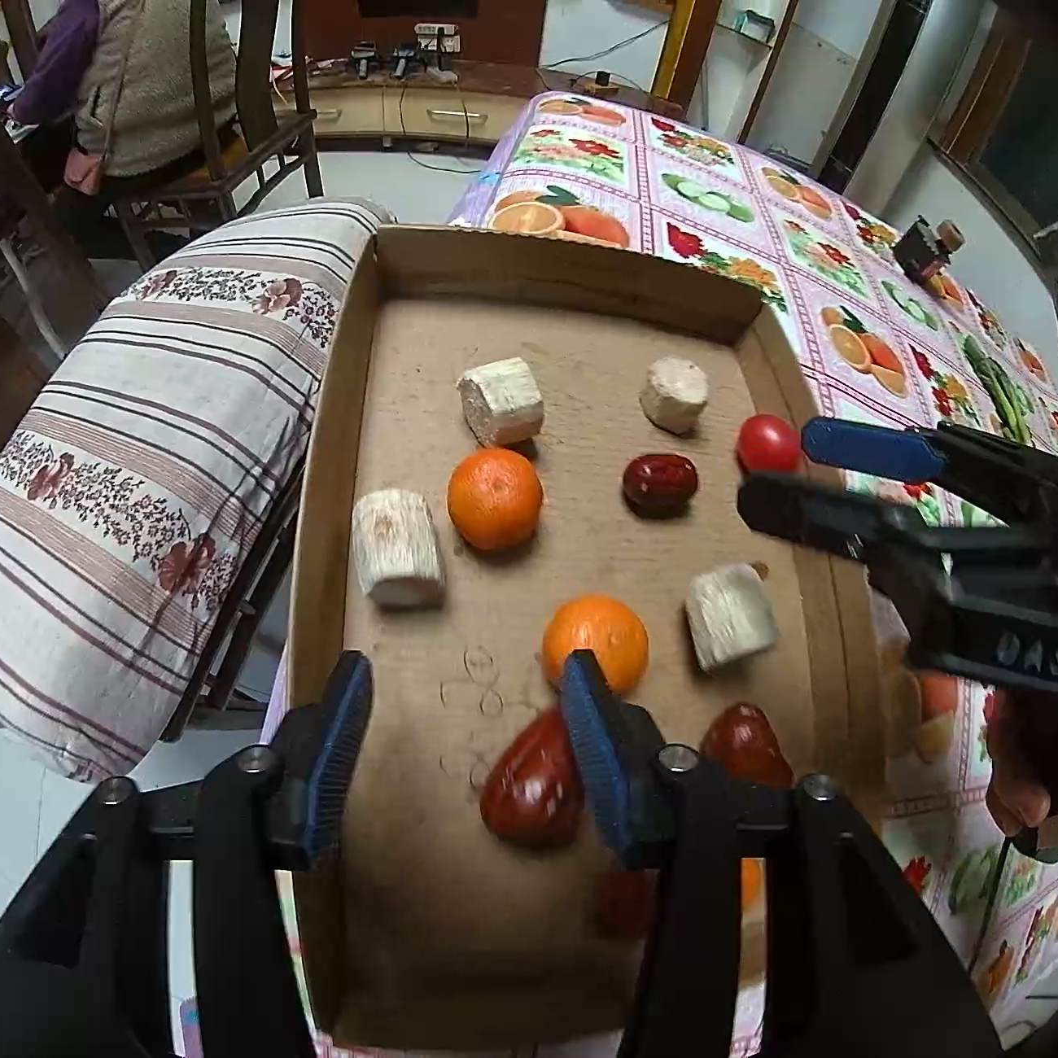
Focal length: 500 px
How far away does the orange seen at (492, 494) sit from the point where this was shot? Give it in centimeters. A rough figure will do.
16 cm
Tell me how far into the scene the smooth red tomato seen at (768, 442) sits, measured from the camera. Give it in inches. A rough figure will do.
7 in
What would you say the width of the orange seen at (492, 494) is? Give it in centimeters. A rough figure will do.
3 cm
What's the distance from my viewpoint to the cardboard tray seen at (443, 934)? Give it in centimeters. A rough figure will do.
13 cm
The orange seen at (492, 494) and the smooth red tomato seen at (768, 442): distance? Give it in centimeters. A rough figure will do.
13 cm
